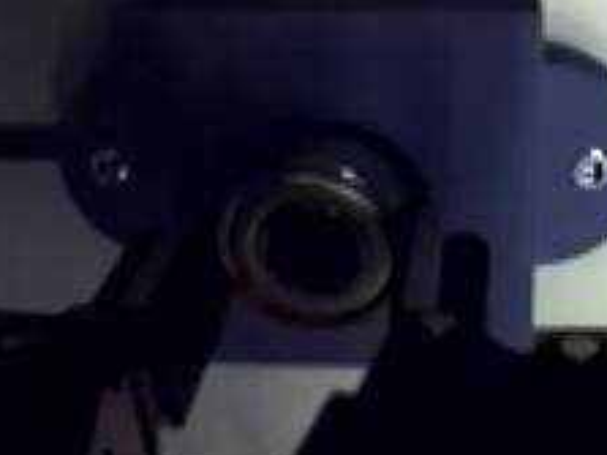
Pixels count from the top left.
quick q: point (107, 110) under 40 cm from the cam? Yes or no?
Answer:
Yes
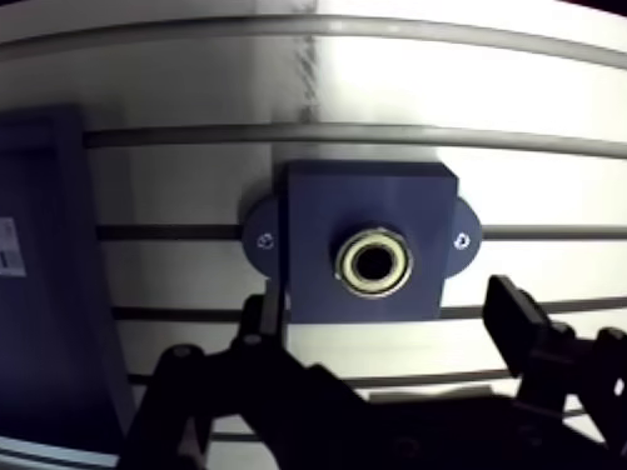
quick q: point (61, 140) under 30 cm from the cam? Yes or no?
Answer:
Yes
